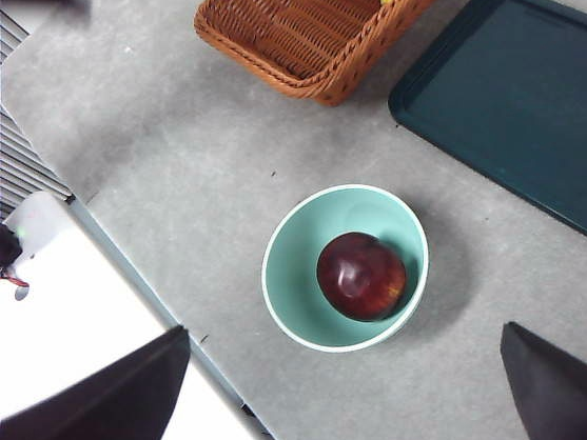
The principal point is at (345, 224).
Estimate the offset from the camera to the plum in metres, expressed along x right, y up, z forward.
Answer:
(0.012, -0.034, 0.318)
